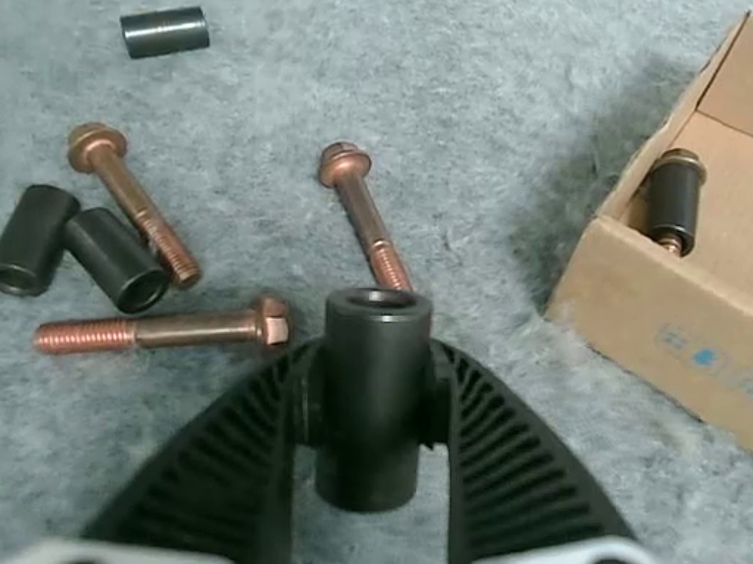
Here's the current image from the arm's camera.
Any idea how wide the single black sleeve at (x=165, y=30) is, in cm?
1.7 cm
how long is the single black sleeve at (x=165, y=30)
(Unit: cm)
3.4 cm
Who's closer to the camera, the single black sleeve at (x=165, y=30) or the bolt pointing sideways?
the bolt pointing sideways
